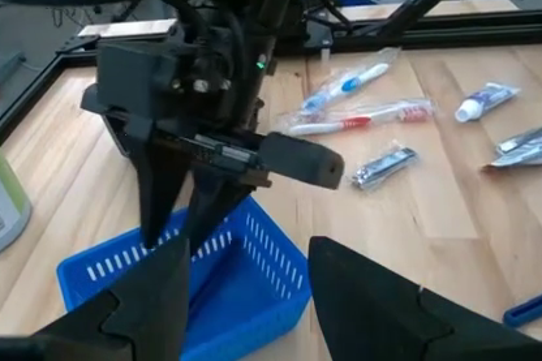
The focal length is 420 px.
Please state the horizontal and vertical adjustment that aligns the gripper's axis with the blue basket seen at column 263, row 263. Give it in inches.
right by 1.1 in and down by 4.6 in
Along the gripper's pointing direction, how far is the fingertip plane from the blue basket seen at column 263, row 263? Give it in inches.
7.6 in
